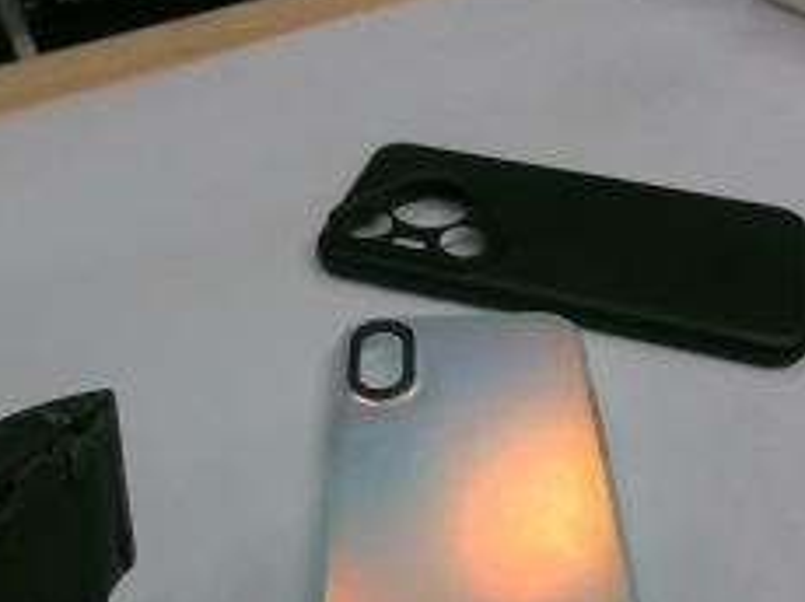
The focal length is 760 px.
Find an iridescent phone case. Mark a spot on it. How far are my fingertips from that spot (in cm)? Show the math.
Where the fingertips would meet: pixel (495, 446), depth ≈ 11.4 cm
Iridescent phone case: pixel (484, 572), depth ≈ 18.0 cm
Ahead = object depth − fingertip depth = 18.0 − 11.4 = 6.6 cm
Right of the fingertips ≈ 0.3 cm
Down from the fingertips ≈ 3.4 cm
Total distance = √(ahead² + right² + down²) = √(6.6² + 0.3² + 3.4²) = 7.4 cm
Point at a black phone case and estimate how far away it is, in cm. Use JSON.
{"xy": [582, 243], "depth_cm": 26.1}
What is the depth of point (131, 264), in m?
0.268
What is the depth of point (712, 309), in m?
0.240
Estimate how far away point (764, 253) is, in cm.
25.8
